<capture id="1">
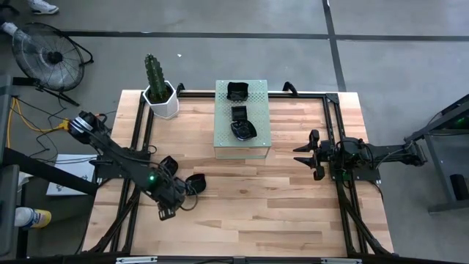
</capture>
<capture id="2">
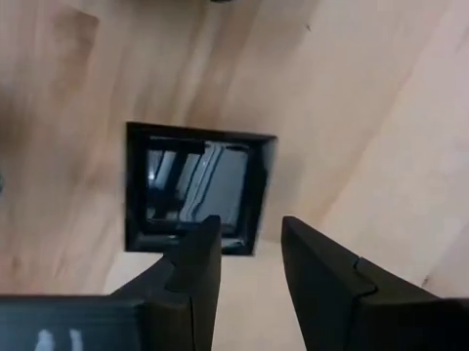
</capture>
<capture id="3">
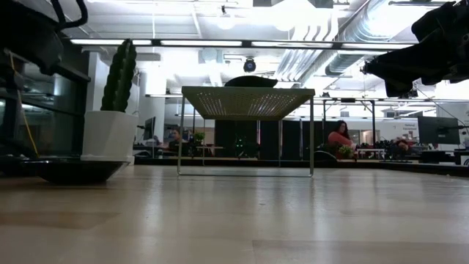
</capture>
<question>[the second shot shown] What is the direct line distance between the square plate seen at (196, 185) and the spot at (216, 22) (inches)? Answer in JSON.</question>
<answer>{"estimate_in": 2.8}</answer>
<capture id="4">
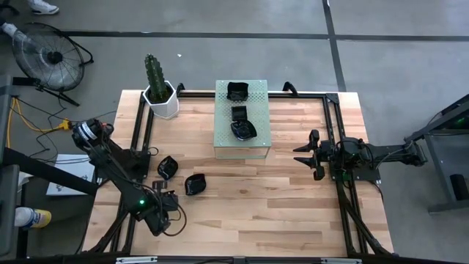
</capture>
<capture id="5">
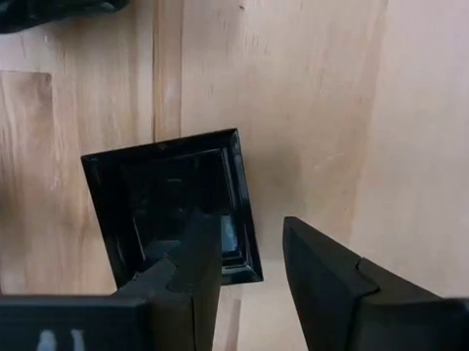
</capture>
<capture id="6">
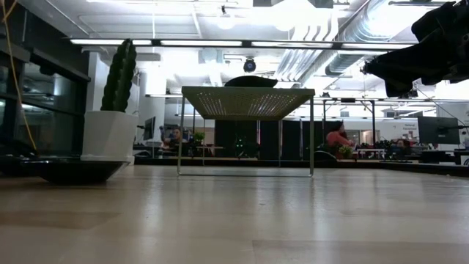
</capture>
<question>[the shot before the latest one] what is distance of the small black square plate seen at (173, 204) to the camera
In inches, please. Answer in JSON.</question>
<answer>{"estimate_in": 5.2}</answer>
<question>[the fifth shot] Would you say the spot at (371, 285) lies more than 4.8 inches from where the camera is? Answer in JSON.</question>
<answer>{"estimate": false}</answer>
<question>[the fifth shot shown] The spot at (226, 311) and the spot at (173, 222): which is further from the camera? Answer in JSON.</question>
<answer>{"estimate": "spot at (226, 311)"}</answer>
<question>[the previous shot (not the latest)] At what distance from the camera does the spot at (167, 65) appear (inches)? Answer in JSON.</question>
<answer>{"estimate_in": 5.2}</answer>
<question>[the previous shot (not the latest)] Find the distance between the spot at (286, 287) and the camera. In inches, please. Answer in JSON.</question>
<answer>{"estimate_in": 5.9}</answer>
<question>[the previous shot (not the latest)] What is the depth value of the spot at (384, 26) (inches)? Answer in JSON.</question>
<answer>{"estimate_in": 4.9}</answer>
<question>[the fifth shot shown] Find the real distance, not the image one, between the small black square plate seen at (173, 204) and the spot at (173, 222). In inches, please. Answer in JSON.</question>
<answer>{"estimate_in": 0.3}</answer>
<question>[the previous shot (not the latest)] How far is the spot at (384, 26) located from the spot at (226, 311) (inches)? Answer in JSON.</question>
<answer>{"estimate_in": 5.7}</answer>
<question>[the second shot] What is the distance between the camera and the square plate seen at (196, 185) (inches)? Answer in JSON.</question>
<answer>{"estimate_in": 5.9}</answer>
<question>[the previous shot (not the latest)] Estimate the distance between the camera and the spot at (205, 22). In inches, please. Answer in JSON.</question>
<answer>{"estimate_in": 5.0}</answer>
